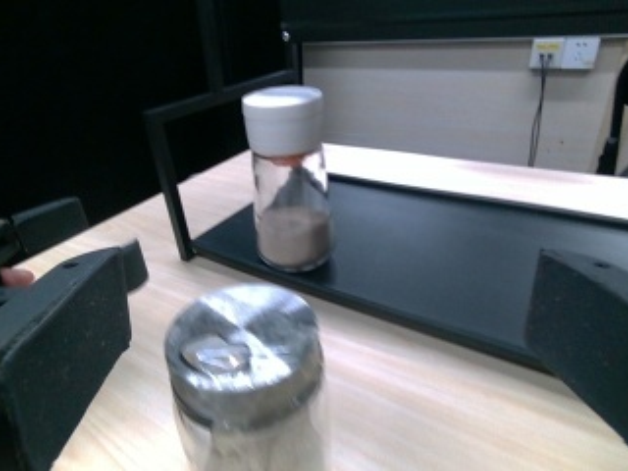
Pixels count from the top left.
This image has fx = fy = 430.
**Question:** Which of the two, point (146,346) or point (428,134), is further from the camera?
**Answer:** Point (428,134) is deeper.

**Question:** From the viewpoint of this shot, is point (436,48) under 670 mm away?
**Answer:** No

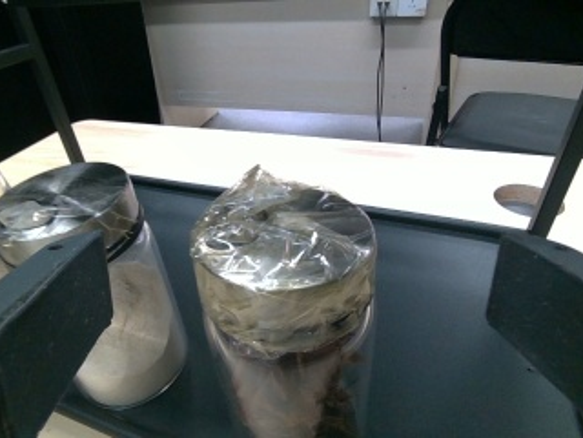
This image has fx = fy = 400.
**Question:** Which of the two, point (144,108) or point (443,104), is further from the camera?
**Answer:** Point (144,108) is deeper.

**Question:** From the viewpoint of this shot, is point (542,325) under 51 mm away?
**Answer:** No

